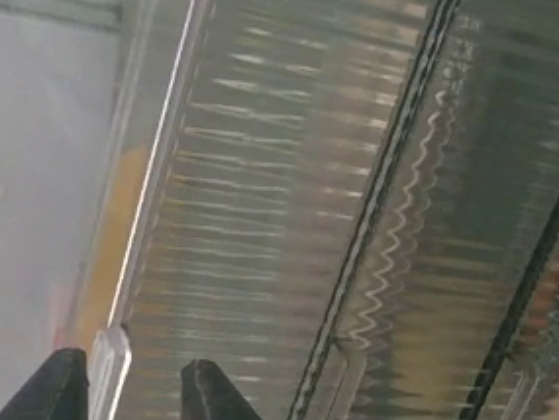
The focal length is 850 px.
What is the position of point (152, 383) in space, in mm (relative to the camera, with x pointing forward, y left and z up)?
(171, 26, -36)

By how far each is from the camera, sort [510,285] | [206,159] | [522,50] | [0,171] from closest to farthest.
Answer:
[206,159] → [522,50] → [510,285] → [0,171]

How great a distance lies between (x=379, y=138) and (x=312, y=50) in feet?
0.079

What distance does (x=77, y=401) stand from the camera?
123mm

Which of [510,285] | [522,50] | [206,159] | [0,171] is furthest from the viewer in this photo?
[0,171]

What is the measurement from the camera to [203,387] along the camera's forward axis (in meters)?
0.122

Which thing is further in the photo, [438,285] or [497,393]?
[497,393]

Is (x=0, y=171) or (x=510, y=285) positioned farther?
(x=0, y=171)

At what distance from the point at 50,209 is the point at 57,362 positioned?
0.561ft

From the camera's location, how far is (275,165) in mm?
168

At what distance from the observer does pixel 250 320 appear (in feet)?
0.583

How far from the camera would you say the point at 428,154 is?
18.2 cm

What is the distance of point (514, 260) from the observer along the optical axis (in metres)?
0.205

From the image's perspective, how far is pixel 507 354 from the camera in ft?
0.706

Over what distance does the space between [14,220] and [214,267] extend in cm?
15.3

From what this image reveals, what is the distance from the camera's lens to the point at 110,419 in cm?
16.3

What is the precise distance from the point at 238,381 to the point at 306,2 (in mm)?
78

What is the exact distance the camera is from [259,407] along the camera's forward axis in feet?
0.609

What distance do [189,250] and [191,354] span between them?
2.3 centimetres

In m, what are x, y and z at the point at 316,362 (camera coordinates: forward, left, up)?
(0.188, -0.008, -0.034)

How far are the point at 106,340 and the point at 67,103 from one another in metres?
0.148

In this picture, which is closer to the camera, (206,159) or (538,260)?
(206,159)

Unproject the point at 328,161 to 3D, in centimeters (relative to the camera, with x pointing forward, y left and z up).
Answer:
(17.3, -0.9, 0.9)
